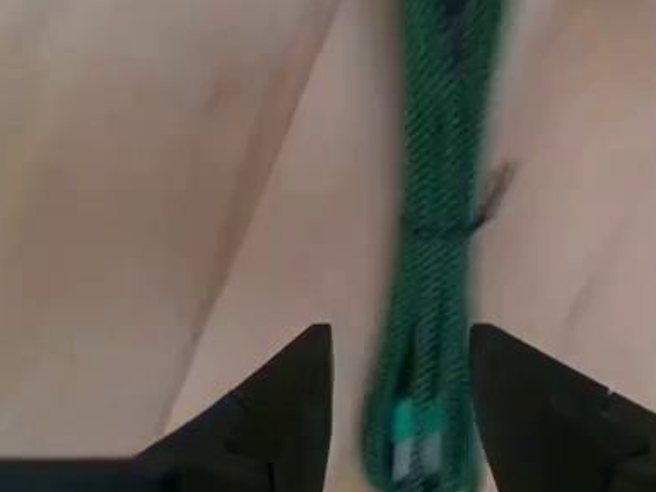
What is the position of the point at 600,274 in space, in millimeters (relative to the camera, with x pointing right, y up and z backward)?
(80, -8, -157)

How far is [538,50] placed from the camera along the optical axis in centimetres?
13.7

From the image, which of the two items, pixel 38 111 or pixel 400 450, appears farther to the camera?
pixel 400 450

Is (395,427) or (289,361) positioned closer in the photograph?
(289,361)

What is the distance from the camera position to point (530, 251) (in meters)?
0.150

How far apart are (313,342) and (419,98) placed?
6.3 cm

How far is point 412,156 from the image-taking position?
129mm

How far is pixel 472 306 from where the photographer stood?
0.149m

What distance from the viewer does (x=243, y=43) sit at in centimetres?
12.3

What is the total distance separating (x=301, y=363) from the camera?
0.283 ft

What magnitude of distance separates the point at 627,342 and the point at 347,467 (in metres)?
0.094

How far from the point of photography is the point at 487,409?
0.093 metres

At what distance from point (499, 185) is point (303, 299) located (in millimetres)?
59

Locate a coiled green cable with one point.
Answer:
(436, 166)

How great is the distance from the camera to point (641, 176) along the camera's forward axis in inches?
5.97

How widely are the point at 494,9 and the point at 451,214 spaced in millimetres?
47

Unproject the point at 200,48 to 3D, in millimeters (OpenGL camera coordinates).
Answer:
(-27, 43, -121)

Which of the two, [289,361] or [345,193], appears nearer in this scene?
[289,361]
